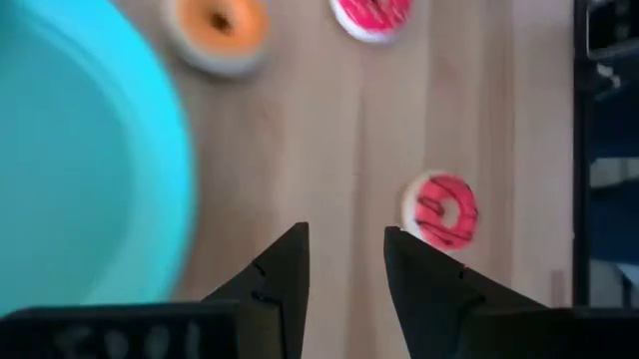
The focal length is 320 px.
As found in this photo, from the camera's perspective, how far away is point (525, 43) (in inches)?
12.13

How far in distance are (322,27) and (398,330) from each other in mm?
210

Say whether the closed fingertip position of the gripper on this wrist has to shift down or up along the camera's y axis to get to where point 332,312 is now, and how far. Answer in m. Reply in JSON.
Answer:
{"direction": "down", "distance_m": 0.060}

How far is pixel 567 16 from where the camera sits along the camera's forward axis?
0.342 meters

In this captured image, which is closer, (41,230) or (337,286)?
(41,230)

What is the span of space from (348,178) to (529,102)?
207 millimetres

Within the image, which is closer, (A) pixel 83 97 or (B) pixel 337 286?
(A) pixel 83 97

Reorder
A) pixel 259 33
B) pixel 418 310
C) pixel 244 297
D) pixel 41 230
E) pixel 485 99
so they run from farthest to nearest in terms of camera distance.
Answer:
1. pixel 485 99
2. pixel 259 33
3. pixel 41 230
4. pixel 418 310
5. pixel 244 297

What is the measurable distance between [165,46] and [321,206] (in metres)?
0.129

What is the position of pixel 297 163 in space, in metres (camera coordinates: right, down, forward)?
(-0.015, -0.012, 0.200)

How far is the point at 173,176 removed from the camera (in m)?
0.151

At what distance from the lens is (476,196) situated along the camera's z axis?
254mm

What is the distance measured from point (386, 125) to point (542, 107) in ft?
0.595

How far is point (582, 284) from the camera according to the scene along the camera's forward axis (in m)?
0.285

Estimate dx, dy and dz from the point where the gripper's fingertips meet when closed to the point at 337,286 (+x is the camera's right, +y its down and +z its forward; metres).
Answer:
(0.000, 0.045, 0.089)

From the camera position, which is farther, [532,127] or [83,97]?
[532,127]

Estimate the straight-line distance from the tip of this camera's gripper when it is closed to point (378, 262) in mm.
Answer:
111

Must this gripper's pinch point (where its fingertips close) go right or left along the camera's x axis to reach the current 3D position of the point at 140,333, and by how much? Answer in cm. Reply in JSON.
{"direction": "left", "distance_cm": 3.0}

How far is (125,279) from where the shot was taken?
147mm

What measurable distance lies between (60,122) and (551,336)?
0.195 metres

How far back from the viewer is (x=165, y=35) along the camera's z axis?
7.09 inches

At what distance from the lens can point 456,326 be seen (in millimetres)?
64

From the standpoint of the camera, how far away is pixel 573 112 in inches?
12.58

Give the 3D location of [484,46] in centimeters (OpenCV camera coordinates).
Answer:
(14.5, -12.1, 28.5)

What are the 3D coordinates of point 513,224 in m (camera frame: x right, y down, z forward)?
(0.159, 0.035, 0.266)

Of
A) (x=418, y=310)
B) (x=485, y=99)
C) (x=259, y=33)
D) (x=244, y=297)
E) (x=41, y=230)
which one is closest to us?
(x=244, y=297)

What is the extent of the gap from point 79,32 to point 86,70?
17mm
